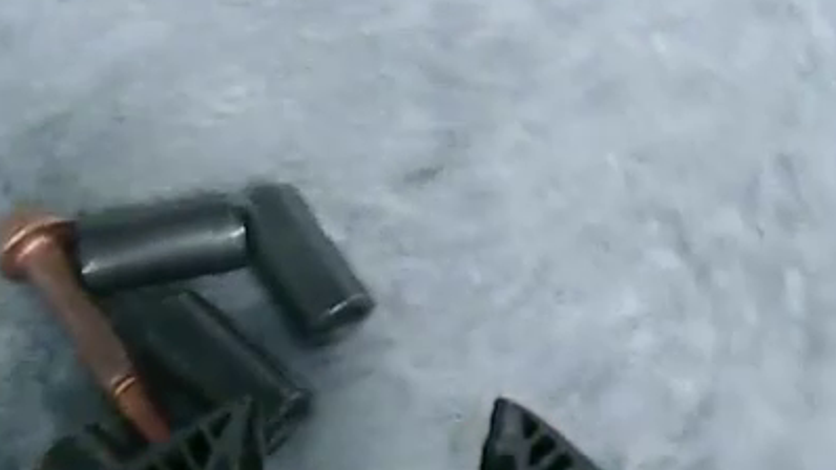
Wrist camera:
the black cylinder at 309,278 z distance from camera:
19.3 centimetres.
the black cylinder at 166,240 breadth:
1.8 centimetres.
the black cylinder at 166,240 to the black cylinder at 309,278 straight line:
3.1 centimetres.
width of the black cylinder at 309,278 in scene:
1.7 centimetres.
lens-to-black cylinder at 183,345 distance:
18.9 centimetres.
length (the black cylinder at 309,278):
3.7 centimetres.
